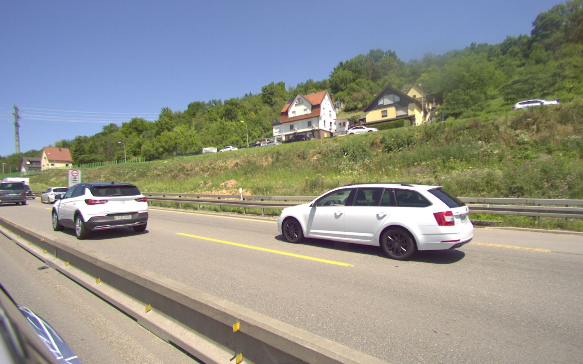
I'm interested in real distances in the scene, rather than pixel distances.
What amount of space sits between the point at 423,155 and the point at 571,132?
9.75m

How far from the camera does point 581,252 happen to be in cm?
615

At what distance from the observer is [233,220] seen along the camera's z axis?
41.4 ft

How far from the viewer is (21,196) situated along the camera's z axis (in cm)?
2377

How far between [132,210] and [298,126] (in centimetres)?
6167

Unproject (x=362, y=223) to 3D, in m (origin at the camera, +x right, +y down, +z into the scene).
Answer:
(1.56, 0.85, 6.23)

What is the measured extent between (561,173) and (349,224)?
11426mm

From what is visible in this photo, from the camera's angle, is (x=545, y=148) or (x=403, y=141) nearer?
(x=545, y=148)

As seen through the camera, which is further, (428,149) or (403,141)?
(403,141)

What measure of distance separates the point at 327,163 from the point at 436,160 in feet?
38.1

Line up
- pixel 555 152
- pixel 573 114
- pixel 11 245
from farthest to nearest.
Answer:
pixel 573 114, pixel 555 152, pixel 11 245

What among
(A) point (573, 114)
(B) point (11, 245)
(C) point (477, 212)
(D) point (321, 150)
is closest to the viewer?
(C) point (477, 212)

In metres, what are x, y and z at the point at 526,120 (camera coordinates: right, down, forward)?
(19.64, -4.84, 24.90)

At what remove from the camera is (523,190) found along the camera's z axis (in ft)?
41.1

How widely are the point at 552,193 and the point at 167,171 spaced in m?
51.9

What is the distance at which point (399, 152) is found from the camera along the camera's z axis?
96.7ft

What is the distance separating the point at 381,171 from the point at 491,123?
9830 mm

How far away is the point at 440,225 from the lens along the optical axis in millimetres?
5284

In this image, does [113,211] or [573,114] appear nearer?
[113,211]

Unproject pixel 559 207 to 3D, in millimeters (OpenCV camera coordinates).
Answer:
(8071, 780, 8974)

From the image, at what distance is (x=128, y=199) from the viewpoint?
24.7 ft

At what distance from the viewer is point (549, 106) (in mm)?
24931

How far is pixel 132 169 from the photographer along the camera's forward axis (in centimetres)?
6183
